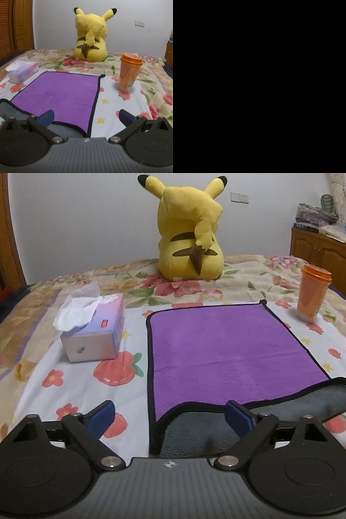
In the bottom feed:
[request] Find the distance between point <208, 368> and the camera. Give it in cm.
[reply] It's roughly 28.8 cm from the lens.
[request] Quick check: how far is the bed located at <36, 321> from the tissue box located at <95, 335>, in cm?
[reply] That's roughly 31.7 cm.
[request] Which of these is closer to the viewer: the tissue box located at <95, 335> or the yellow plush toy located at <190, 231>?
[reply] The tissue box, by the look of it.
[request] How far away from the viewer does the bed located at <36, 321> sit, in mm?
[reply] 455 mm.
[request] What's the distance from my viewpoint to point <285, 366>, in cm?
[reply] Point <285, 366> sits about 28.2 cm away.
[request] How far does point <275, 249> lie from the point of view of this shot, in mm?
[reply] Approximately 1570 mm.
